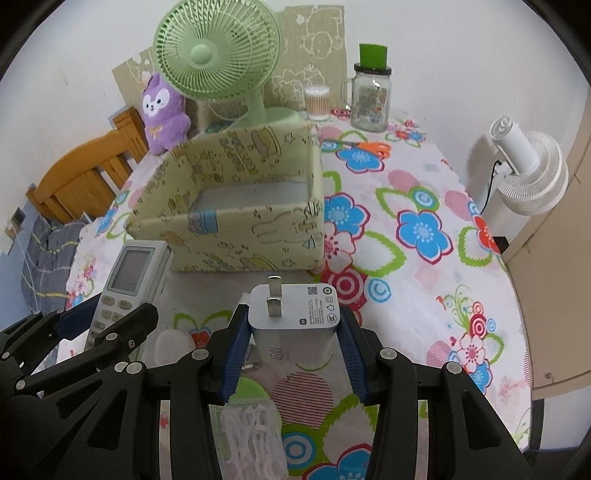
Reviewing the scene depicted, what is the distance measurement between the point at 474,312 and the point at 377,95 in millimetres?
387

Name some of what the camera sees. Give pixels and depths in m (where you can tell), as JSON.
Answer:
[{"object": "white charger plug", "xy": [295, 310], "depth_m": 0.112}, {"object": "white fan", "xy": [528, 177]}, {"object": "cotton-swab jar", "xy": [317, 101], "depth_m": 0.404}, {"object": "remote", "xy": [129, 273], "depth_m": 0.133}, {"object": "green lid", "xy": [373, 57]}]

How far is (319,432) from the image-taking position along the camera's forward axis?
0.16 m

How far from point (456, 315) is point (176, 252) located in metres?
0.31

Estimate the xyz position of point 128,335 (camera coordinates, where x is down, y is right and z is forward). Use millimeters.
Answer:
(45, -90, 94)

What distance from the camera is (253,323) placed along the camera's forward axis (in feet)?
0.35

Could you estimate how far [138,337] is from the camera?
10.1 cm

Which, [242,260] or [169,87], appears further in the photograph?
[169,87]

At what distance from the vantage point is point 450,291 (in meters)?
0.21

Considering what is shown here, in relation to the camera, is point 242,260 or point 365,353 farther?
point 242,260

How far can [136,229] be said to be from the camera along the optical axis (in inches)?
7.09

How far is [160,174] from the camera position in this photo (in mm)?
238

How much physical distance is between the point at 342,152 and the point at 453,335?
0.33m

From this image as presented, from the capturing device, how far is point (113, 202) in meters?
0.39

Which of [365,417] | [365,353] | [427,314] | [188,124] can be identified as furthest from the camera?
[188,124]

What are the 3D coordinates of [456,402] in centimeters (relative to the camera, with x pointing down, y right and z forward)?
(4.7, 5.1, 4.6)

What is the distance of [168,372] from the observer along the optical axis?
2.65 inches

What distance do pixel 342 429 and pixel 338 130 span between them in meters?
0.48
